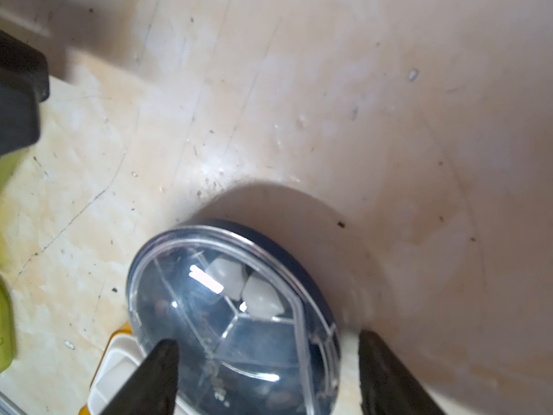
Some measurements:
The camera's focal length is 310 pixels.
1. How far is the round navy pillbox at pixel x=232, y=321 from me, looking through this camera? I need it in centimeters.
10.1 cm.
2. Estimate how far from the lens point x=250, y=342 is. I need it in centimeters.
10.1 cm.
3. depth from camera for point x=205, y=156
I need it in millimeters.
100 mm.
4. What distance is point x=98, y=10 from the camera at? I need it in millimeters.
95 mm.
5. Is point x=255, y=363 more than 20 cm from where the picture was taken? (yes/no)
No.
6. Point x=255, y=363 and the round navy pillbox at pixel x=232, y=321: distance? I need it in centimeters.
1.5 cm.
